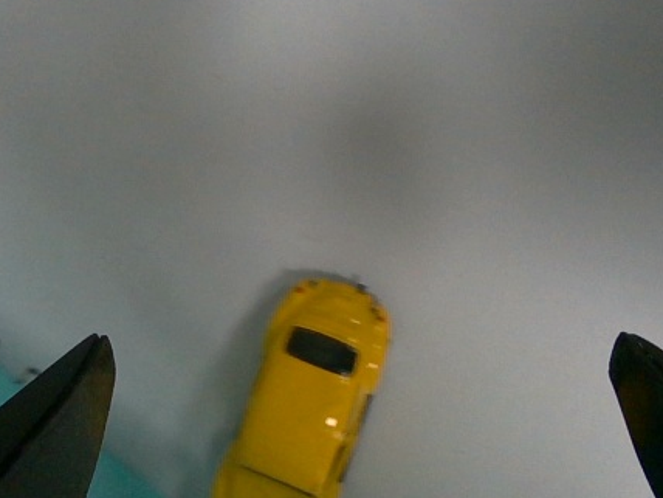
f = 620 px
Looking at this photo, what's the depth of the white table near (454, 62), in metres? 0.240 m.
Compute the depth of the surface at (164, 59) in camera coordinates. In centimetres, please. 26.0 cm.
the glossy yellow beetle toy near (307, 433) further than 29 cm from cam No.
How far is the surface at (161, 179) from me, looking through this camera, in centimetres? 26.4 cm.
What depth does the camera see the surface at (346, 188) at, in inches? 9.9 in.
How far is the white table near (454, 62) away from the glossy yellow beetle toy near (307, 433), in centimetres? 14.8 cm.
